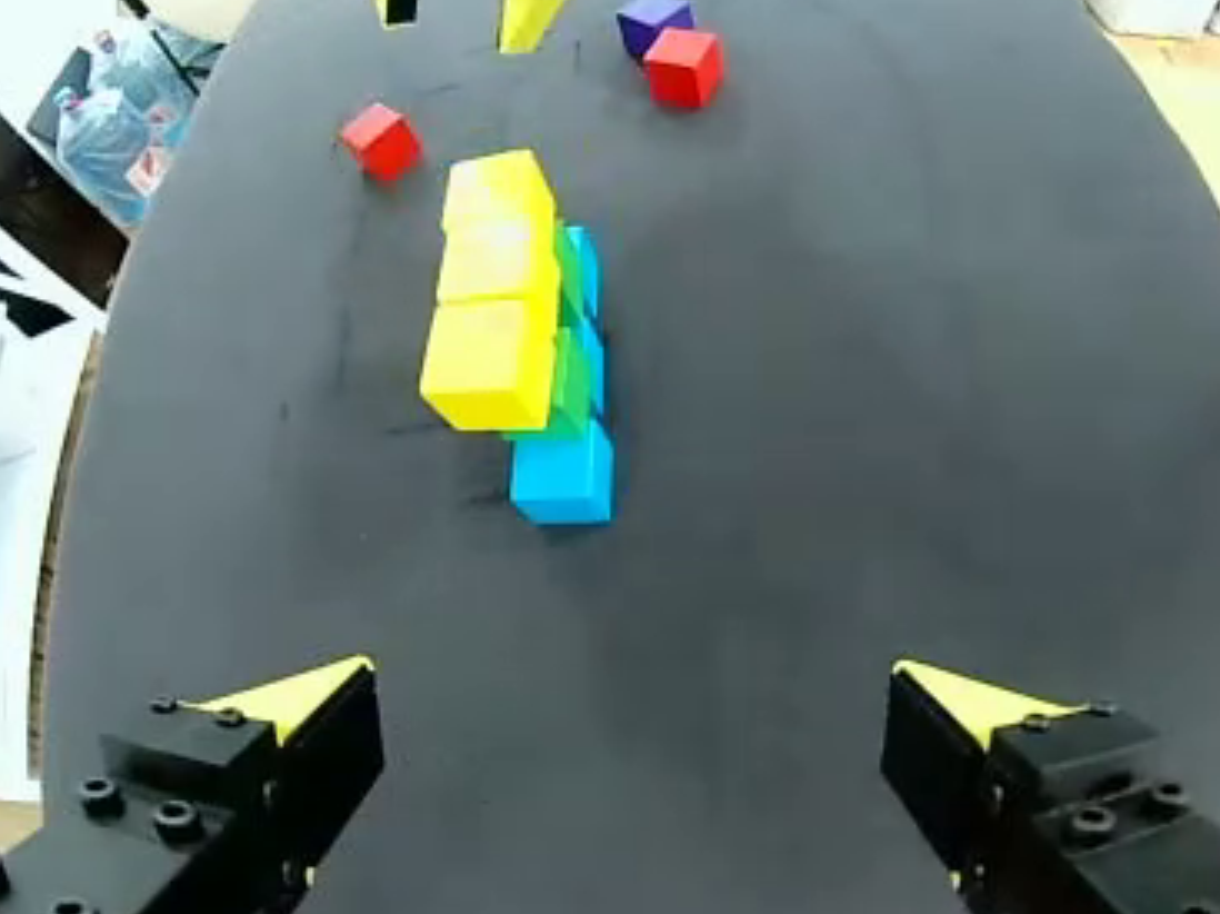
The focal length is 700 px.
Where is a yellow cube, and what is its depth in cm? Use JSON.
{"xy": [488, 348], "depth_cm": 19.9}
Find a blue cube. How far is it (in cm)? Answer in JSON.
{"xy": [565, 475], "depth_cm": 24.0}
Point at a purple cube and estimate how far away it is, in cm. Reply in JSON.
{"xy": [645, 15], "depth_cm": 34.4}
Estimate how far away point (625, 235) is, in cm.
31.9
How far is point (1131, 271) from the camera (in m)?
0.259
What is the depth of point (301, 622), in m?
0.270
